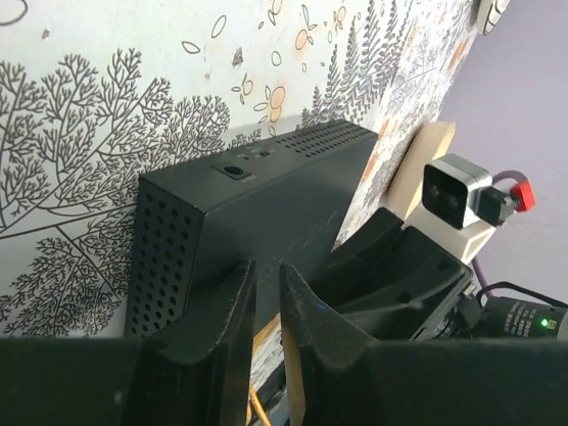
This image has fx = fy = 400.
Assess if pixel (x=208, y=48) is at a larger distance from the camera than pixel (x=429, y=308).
no
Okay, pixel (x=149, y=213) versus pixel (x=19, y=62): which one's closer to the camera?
pixel (x=19, y=62)
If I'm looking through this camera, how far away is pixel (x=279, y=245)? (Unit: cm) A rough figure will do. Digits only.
17
